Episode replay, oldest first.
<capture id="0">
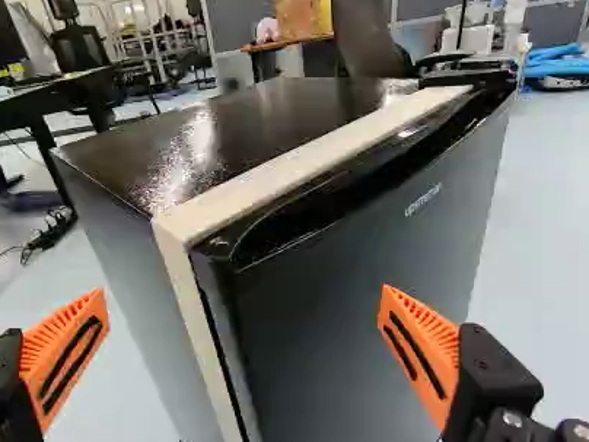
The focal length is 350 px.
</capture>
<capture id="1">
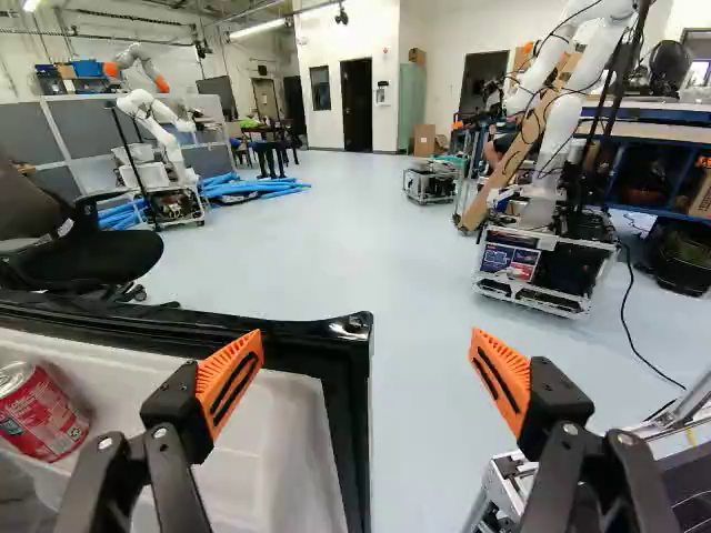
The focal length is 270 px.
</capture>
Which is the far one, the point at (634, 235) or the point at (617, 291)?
the point at (634, 235)
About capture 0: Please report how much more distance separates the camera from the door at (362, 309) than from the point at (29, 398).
approx. 24cm
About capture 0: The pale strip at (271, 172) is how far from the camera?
approx. 29cm
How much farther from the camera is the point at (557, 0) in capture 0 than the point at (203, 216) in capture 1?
61cm
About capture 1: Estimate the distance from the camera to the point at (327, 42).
approx. 655cm
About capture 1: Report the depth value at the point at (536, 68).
approx. 115cm
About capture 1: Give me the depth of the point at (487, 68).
approx. 589cm
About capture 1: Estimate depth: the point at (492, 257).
approx. 142cm
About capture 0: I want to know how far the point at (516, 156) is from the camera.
approx. 220cm
